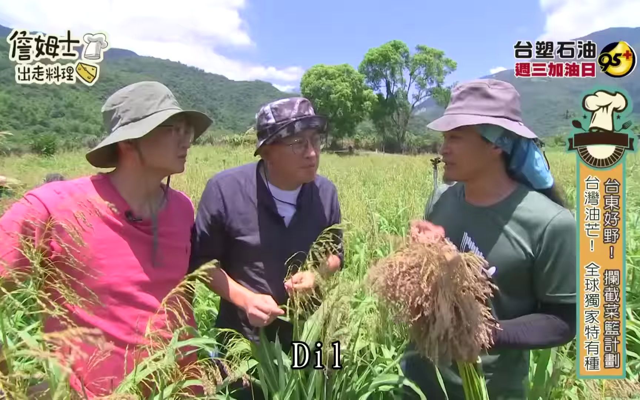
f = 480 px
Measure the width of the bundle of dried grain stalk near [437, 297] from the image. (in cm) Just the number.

32.5

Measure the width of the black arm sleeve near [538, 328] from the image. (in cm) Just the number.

10.2

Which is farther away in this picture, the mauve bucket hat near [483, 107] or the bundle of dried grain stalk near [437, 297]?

mauve bucket hat

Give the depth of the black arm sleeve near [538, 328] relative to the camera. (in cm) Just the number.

136.2

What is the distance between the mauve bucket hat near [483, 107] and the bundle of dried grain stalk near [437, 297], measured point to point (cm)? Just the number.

66.7

